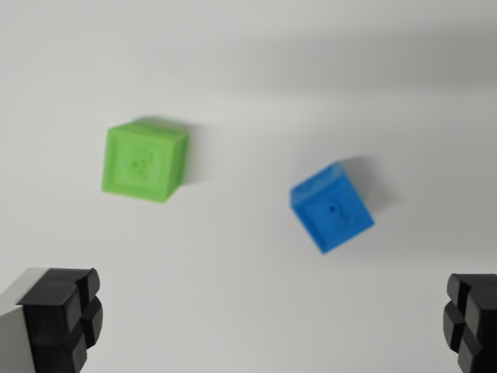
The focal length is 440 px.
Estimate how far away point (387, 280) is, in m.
0.436
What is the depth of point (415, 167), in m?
0.411
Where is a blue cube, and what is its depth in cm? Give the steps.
Location: (326, 202)
Edges: (312, 178), (347, 239)
Span in pixels = √((347 − 312)² + (239 − 178)²) = 70 px
Real span ≈ 6.4 cm
Depth = focal length × real span ÷ span in pixels = 440 × 6.4 ÷ 70 = 40.2 cm
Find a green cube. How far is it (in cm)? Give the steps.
Location: (144, 153)
Edges: (106, 153), (183, 167)
Span in pixels = √((183 − 106)² + (167 − 153)²) = 78 px
Real span ≈ 6.9 cm
Depth = focal length × real span ÷ span in pixels = 440 × 6.9 ÷ 78 = 38.9 cm
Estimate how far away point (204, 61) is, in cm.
39.8
